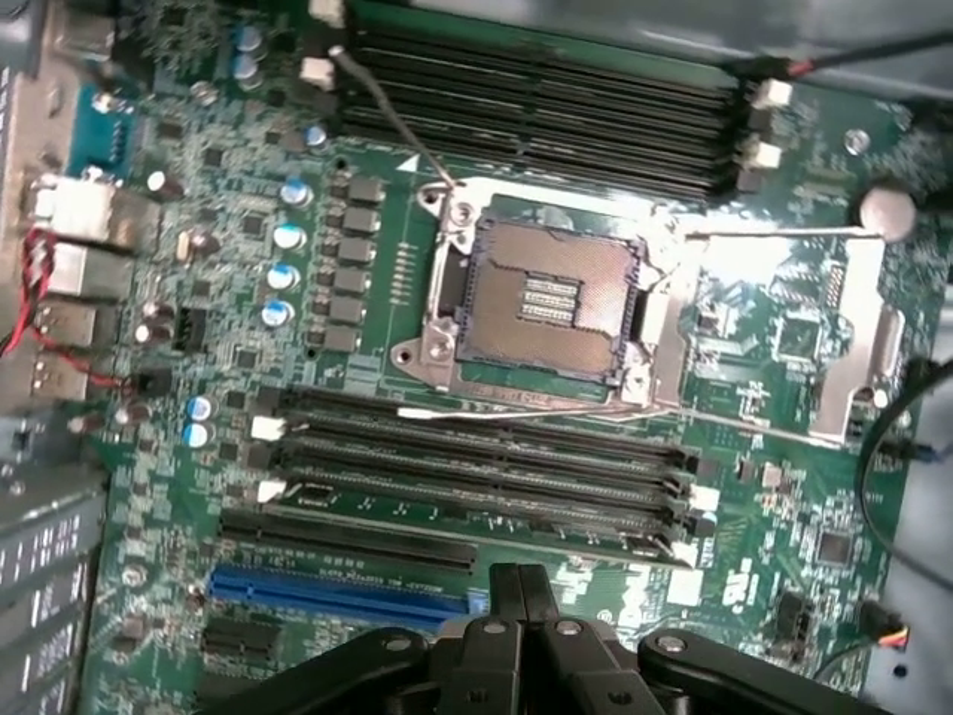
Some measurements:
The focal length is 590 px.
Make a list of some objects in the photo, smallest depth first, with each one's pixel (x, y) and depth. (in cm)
red wire: [23, 323]; 17.5 cm
black cable: [910, 45]; 17.7 cm
black cable: [338, 54]; 18.9 cm
red wire: [798, 69]; 19.3 cm
green computer motherboard: [288, 258]; 20.5 cm
black cable: [828, 666]; 20.5 cm

